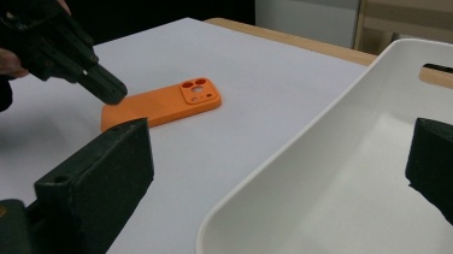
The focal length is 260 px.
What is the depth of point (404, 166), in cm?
24.4
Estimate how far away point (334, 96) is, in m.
0.35
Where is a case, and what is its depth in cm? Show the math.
Pixel: (159, 106)
Opposite edges: (102, 122), (218, 90)
Size in the image = √((218 − 102)² + (122 − 90)²) = 120 px
Physical size ≈ 14.5 cm
Depth = focal length × physical size / size in the image = 260 × 14.5 / 120 = 31.4 cm
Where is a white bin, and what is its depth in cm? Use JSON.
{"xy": [386, 164], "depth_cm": 24.8}
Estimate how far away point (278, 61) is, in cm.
45.2
